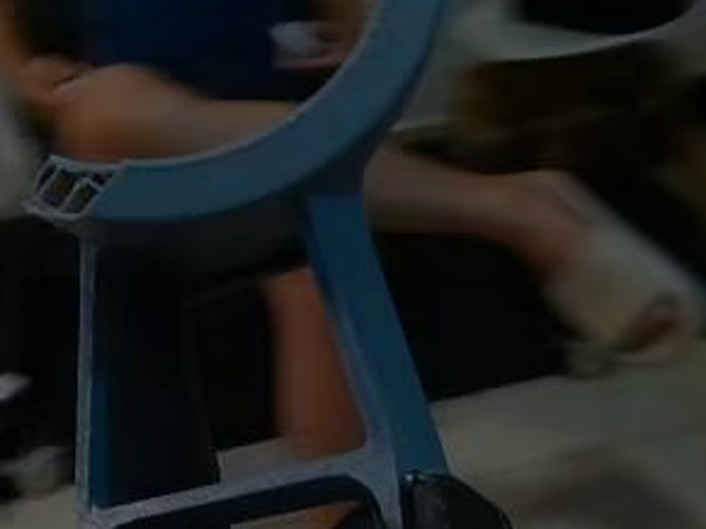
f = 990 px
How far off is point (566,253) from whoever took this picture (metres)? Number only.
0.932

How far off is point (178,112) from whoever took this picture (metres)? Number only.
0.890

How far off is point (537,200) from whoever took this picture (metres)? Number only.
0.949

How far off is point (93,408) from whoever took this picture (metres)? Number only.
0.120

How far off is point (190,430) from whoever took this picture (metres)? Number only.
0.142

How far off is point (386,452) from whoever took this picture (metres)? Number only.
0.105

